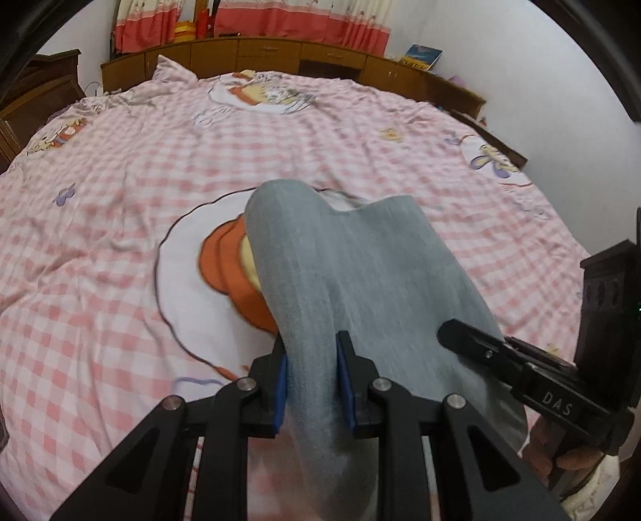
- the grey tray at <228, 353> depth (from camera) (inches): can't see any grey tray
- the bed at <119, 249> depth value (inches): 9.0
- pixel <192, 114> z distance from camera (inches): 16.5
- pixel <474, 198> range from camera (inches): 16.4
